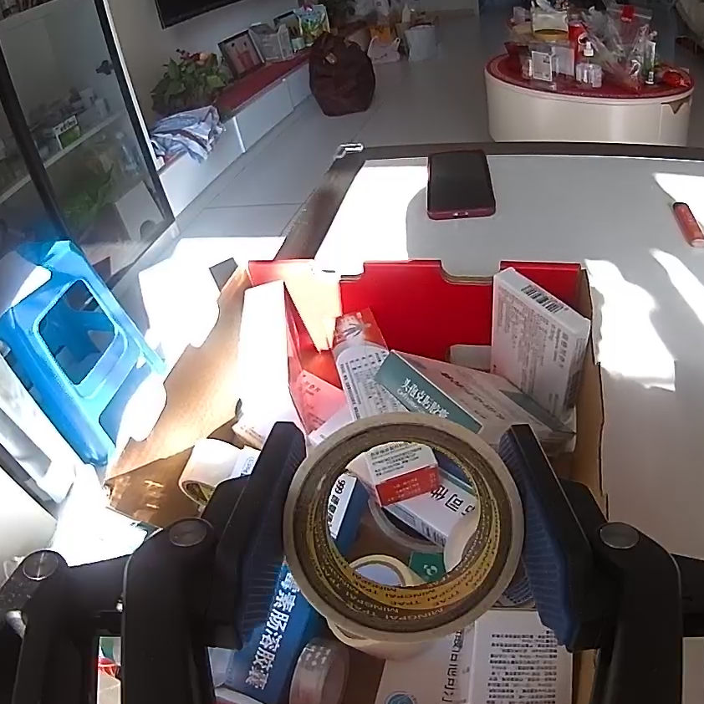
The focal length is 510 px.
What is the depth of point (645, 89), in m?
1.41
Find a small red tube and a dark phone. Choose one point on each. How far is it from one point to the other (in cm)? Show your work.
Small red tube: pixel (690, 224), depth ≈ 48.2 cm
Dark phone: pixel (460, 182), depth ≈ 59.9 cm
Gap in the image plane ≈ 24.6 cm
Depth gap = 59.9 - 48.2 = 11.7 cm
Distance = √(gap in the image plane² + depth gap²) = √(24.6² + 11.7²) = 27.2 cm
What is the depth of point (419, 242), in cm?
53.2
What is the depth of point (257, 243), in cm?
163.8
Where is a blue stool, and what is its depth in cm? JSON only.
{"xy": [75, 345], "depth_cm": 121.7}
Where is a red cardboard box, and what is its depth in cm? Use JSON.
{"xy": [410, 291], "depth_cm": 35.4}
